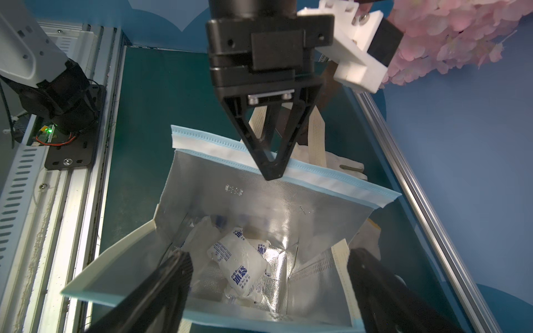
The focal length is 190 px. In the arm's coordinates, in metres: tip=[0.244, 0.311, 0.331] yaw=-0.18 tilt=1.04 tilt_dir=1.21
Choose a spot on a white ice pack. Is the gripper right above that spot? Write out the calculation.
White ice pack: pixel (241, 262)
Where the gripper would land: (220, 272)
Gap right in the image ~ 0.031 m
Gap up in the image ~ 0.014 m
Image right, in the arm's axes = (cos(yaw), sin(yaw)) = (cos(-0.18), sin(-0.18)) = (0.984, -0.179)
Image up, in the arm's axes = (-sin(yaw), cos(yaw)) = (0.179, 0.984)
Move = gap right * image right + gap up * image up = 0.031 * (0.984, -0.179) + 0.014 * (0.179, 0.984) = (0.033, 0.008) m
New position = tip + move = (0.244, 0.311) + (0.033, 0.008) = (0.277, 0.319) m
Distance to move = sqrt(0.033**2 + 0.008**2) = 0.034 m
Lined up (within 0.02 m)? 0.034 >= 0.02, so no
